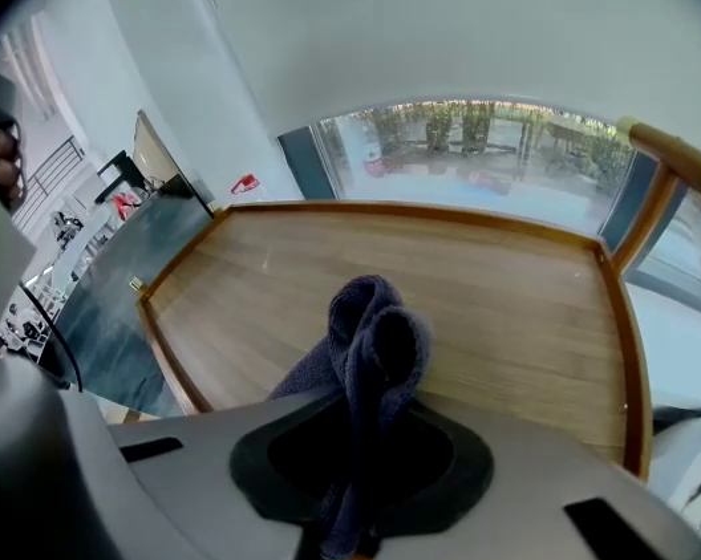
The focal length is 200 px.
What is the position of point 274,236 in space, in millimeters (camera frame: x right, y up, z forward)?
(-113, 64, 287)

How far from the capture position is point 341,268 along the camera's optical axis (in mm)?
203

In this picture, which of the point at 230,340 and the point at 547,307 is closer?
the point at 547,307

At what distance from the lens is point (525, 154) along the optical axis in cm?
39.9

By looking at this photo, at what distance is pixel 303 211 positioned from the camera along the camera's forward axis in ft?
1.013

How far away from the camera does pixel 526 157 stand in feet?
1.321

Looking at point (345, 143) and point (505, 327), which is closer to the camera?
point (505, 327)

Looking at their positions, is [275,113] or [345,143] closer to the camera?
[275,113]

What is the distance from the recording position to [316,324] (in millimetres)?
168

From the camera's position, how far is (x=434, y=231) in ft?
0.645

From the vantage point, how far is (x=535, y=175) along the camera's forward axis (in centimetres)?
41.7

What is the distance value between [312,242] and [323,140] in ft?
1.801

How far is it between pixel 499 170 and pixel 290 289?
68.9cm

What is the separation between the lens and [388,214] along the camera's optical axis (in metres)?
0.237

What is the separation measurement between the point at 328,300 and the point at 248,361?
9.1 centimetres

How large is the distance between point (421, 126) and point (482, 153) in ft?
0.683

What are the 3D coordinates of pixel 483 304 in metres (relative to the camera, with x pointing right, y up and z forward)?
(0.101, -0.018, 0.132)

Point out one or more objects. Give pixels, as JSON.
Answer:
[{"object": "cloth", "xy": [371, 341]}]
